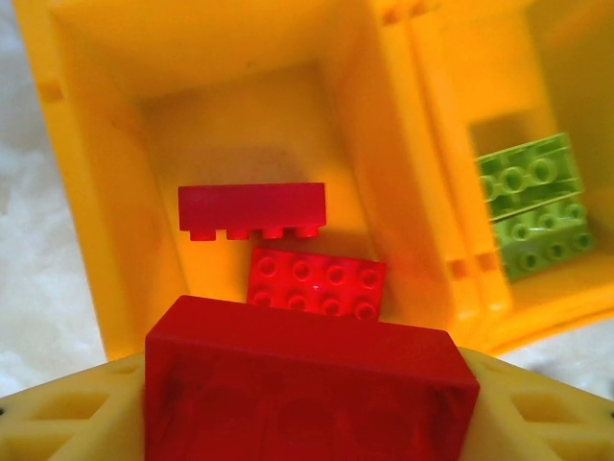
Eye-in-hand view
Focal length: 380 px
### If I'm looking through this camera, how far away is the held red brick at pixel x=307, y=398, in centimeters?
6.8cm

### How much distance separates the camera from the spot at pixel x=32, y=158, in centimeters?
18.9cm

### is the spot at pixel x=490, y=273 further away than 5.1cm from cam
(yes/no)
yes

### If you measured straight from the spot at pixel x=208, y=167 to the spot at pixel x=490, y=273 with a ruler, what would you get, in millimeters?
139mm

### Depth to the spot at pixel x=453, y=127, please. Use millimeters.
127mm

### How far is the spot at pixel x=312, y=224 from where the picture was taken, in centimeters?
16.7cm

